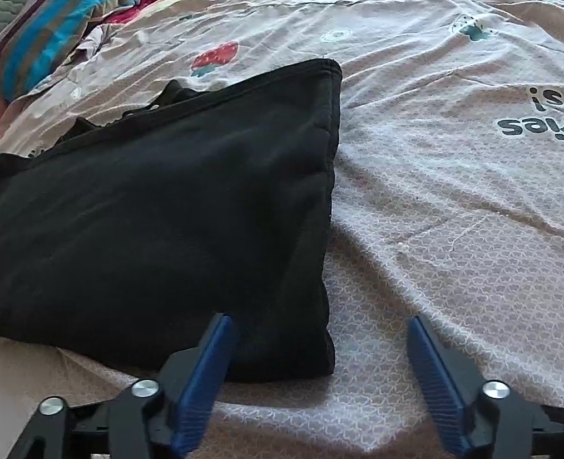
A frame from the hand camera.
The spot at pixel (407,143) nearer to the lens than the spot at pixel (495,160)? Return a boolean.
False
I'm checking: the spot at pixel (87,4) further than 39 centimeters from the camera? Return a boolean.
True
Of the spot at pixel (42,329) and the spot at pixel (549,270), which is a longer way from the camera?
The spot at pixel (42,329).
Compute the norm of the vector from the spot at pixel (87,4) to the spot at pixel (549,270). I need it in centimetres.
Roughly 108.8 centimeters.
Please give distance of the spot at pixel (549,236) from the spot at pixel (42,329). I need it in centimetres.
Roughly 27.5 centimeters.
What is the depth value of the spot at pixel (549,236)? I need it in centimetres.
Roughly 12.3 centimeters.
